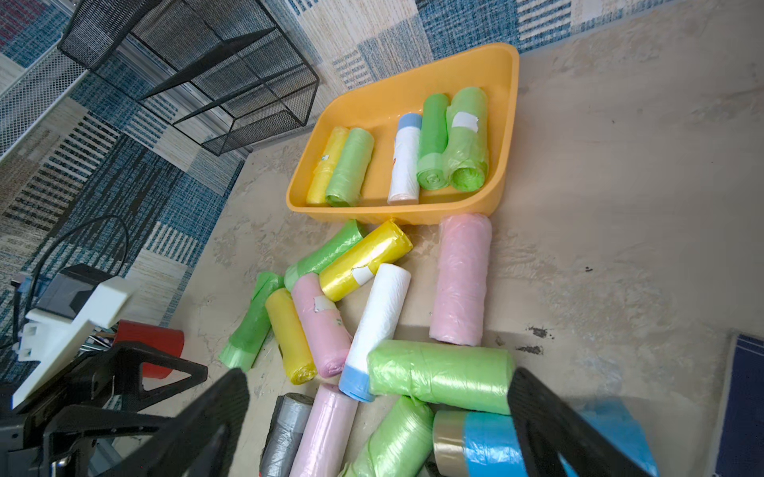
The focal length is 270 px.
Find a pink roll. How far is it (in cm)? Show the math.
Pixel: (465, 231)
Edge pixels: (438, 276), (485, 280)
Span in the image = √((485 − 438)² + (280 − 276)²) = 47 px
Real span ≈ 5.0 cm
Depth = focal length × real span / span in the image = 270 × 5.0 / 47 = 28.7 cm
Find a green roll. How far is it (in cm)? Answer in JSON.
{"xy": [462, 376], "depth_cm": 24.3}
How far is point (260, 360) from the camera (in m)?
0.436
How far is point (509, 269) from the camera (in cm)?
30.5
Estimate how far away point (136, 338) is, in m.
0.499
